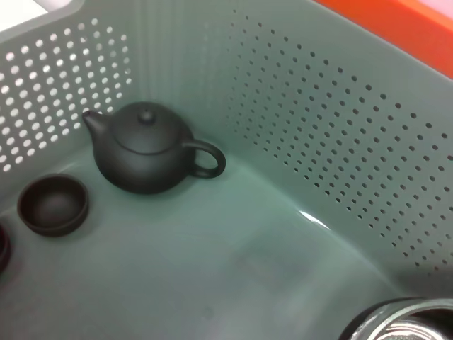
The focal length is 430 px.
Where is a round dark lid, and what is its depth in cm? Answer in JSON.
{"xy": [144, 127], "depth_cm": 33.0}
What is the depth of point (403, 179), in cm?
28.3
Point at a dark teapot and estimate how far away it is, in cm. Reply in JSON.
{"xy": [145, 146], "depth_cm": 32.5}
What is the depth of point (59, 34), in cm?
28.4
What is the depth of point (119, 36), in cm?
32.0
